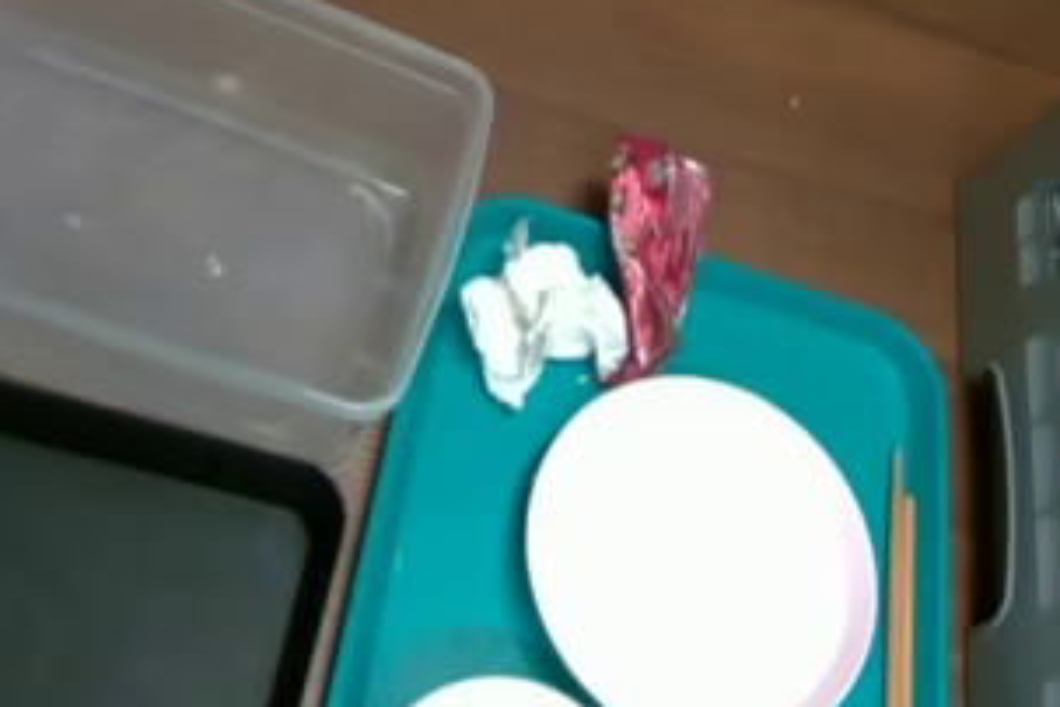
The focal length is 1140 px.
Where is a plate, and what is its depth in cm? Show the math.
Position in the image: (704, 565)
Endpoints: (564, 428), (839, 703)
Size in the image = sqrt((839 - 564)^2 + (703 - 428)^2) = 389 px
True size ≈ 18.9 cm
Depth = focal length * true size / size in the image = 1140 * 18.9 / 389 = 55.4 cm
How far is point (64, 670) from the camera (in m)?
0.46
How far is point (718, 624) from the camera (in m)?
0.56
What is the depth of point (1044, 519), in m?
0.58
